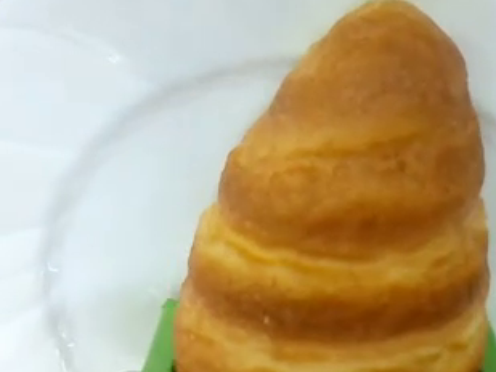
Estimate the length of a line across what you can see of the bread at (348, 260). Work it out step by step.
Real span ≈ 5.6 cm
Edge pixels: (188, 260), (487, 260)
Span in pixels = 487 − 188 = 299 px
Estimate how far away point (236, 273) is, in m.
0.103
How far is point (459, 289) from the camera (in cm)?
10.0
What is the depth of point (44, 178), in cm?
12.8
